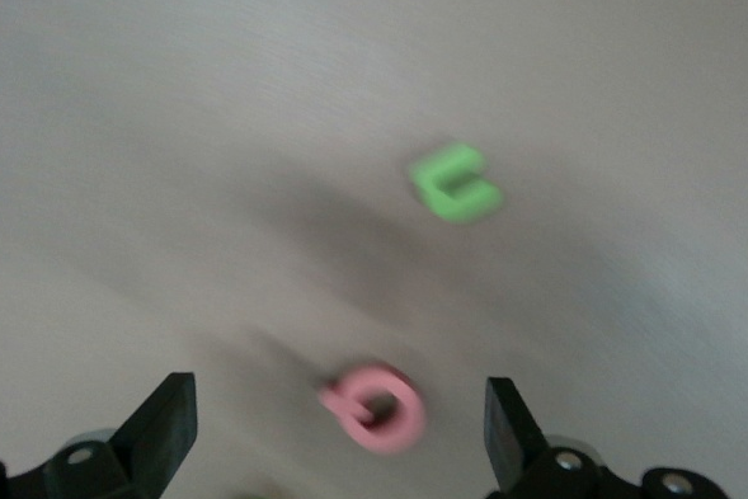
The distance between the lens and the pink letter @ [375, 406] is 8 inches.
Horizontally, the pink letter @ [375, 406] is offset from the gripper to the right.
To line up on the pink letter @ [375, 406], the camera view shows the gripper should go down.
